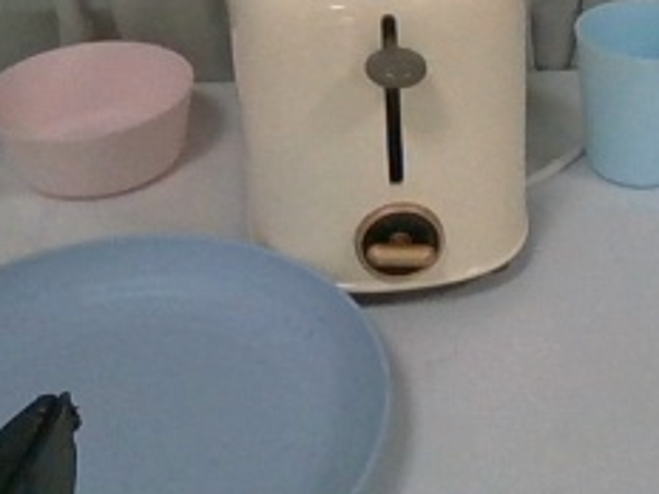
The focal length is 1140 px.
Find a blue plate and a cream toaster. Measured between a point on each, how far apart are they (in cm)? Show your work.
Blue plate: at (220, 373), depth ≈ 49.2 cm
Cream toaster: at (379, 46), depth ≈ 46.5 cm
Difference across the image ≈ 15.6 cm
Depth difference = 49.2 - 46.5 = 2.7 cm
Straight-line distance = √(difference across the image² + depth difference²) = √(15.6² + 2.7²) = 15.8 cm
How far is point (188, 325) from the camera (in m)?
0.52
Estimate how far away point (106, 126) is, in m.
0.68
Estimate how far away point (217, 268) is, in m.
0.53
